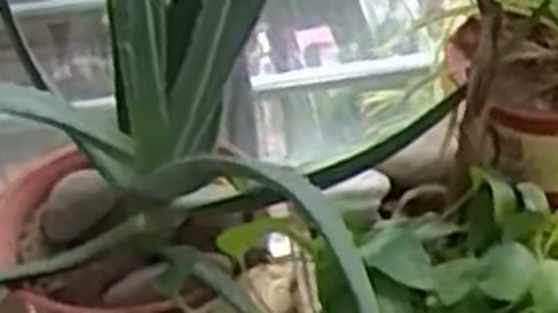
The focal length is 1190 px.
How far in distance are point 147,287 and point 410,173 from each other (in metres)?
0.293

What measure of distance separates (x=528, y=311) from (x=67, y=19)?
52.0 cm

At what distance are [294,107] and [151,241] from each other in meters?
0.269

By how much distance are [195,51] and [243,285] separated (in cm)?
20.1

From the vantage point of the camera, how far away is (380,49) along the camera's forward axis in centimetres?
117.8

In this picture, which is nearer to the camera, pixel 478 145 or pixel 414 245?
pixel 414 245

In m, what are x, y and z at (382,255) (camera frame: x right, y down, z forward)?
(0.079, 0.076, 0.905)

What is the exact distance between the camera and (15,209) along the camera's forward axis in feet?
3.617

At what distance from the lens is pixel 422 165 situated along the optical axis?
112.5cm

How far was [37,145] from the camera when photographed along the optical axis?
117.2 cm

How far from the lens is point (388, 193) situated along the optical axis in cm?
114.6

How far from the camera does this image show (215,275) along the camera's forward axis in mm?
982

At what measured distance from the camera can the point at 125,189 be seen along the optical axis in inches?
40.60

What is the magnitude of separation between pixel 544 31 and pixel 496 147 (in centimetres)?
11.0

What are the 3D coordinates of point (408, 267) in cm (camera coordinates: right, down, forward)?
(9.9, 8.5, 91.1)

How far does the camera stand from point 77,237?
3.582ft

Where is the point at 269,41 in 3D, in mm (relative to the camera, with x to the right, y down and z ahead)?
(-9, -111, 1163)

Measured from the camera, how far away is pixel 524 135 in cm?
103.2

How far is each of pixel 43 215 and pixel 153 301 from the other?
15.8 cm
